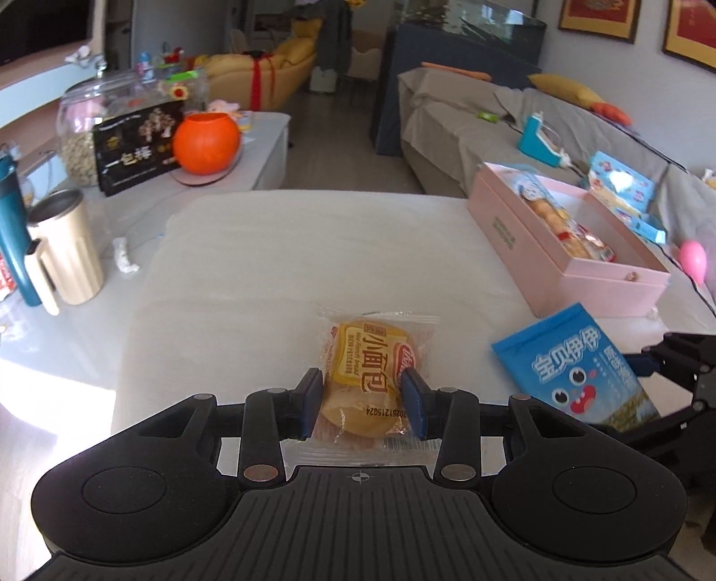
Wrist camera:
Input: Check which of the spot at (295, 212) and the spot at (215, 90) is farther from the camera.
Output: The more distant is the spot at (215, 90).
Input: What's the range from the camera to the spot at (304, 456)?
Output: The camera is 0.14 meters from the spot at (304, 456).
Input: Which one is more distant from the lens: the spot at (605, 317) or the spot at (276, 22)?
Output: The spot at (276, 22), by depth.
